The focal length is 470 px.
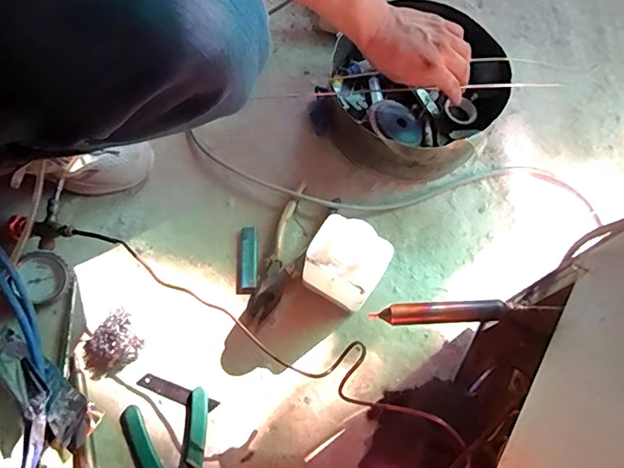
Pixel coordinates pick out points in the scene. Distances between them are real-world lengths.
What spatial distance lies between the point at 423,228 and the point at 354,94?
21.3 cm

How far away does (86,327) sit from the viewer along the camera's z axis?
0.579 meters

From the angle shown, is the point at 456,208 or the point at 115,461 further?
the point at 456,208

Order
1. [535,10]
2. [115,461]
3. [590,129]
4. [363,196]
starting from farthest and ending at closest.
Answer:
[535,10], [590,129], [363,196], [115,461]

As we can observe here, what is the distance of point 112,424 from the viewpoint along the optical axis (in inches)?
21.28

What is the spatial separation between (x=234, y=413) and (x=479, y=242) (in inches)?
15.24

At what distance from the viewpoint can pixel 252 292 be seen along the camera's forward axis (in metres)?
0.595

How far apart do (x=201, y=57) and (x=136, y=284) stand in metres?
0.383

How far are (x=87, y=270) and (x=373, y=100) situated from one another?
449 mm

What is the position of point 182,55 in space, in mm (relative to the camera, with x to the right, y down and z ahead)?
(-83, -115, 303)

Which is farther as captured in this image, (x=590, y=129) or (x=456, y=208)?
(x=590, y=129)

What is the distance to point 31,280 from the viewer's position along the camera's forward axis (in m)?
0.556

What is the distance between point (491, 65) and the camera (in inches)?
25.32

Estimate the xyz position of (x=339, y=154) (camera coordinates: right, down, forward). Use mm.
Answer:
(39, -115, 683)

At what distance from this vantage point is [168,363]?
0.568 metres

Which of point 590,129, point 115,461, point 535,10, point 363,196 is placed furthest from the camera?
point 535,10

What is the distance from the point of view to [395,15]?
54.7cm

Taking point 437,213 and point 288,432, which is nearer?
point 288,432

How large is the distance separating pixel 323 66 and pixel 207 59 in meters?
0.468

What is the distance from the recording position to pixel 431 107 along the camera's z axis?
66.9cm

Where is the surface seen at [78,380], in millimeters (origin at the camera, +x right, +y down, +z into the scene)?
(-272, 170, 546)

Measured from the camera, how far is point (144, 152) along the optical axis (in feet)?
2.082

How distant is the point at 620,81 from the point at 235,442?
0.794 m
